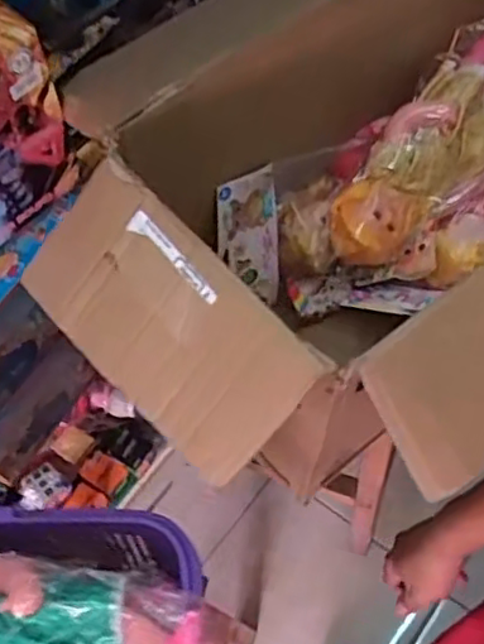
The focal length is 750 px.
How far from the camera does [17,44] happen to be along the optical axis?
0.63m

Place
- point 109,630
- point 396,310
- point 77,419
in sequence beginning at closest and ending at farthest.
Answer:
1. point 109,630
2. point 396,310
3. point 77,419

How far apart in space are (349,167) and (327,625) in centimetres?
92.3

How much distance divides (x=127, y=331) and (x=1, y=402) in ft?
1.05

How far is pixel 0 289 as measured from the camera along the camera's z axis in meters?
0.75

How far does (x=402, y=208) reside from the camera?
2.821ft

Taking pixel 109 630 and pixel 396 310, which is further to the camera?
pixel 396 310

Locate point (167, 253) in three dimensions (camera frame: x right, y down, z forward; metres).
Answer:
(-0.057, -0.052, 0.573)

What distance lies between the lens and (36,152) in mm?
716

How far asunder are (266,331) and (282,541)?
1008mm

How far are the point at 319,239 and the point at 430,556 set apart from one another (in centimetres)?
37.2

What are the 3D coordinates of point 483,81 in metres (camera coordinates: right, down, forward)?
(0.266, -0.264, 0.849)

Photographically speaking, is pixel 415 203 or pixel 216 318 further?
pixel 415 203

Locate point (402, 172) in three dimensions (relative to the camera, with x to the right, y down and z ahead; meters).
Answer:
(0.176, -0.164, 0.839)

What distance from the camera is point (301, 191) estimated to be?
2.921ft

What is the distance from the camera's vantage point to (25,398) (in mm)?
889

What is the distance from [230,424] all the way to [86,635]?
0.18 meters

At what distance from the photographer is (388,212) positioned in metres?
0.84

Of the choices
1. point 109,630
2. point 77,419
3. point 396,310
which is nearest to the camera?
point 109,630

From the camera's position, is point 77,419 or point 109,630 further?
point 77,419

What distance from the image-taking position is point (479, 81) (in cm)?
84.9

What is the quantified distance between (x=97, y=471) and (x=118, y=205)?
0.84 metres

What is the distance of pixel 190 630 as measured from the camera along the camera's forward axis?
520mm
